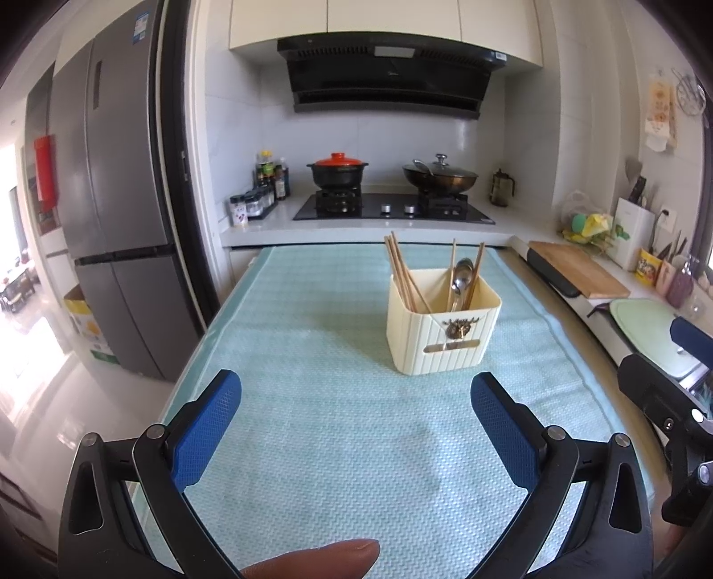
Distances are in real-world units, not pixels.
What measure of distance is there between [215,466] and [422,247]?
800mm

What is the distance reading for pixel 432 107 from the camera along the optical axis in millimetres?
1019

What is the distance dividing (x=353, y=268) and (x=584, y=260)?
0.724 metres

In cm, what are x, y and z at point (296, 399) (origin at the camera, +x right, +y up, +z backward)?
(-8.8, -15.9, -39.1)

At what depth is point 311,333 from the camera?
0.521m

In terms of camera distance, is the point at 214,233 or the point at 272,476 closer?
the point at 272,476

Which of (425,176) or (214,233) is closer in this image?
(214,233)

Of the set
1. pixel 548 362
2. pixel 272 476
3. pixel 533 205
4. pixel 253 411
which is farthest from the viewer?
pixel 533 205

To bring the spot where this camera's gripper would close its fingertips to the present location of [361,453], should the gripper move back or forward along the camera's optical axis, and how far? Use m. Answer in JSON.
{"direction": "forward", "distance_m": 0.185}

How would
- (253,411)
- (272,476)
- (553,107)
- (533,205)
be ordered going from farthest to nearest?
(533,205) → (553,107) → (253,411) → (272,476)

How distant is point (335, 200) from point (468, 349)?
0.826 meters

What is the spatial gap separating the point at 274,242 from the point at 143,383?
4.217ft

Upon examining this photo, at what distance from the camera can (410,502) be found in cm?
25.1

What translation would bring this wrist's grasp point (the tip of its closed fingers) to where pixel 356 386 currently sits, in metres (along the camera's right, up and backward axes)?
(0.003, -0.108, -0.282)

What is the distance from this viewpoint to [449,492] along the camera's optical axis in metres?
0.256

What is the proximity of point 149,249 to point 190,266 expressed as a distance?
21.2cm

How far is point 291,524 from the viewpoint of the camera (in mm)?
227

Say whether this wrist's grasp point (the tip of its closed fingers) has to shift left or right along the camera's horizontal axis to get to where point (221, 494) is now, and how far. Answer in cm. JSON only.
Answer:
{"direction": "left", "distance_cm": 16.6}

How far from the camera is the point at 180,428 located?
66mm

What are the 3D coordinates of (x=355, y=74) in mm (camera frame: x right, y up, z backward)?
(7, 932, -889)

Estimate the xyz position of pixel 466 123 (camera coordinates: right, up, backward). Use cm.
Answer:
(57.3, 87.9, -112.3)

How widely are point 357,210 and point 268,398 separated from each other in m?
0.802

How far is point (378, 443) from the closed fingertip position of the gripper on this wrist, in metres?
0.257

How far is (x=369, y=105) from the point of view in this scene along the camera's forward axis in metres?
1.040

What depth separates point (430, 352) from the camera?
40.1 cm

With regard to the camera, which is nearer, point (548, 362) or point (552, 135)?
point (548, 362)

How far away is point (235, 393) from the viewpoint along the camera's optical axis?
0.102 m
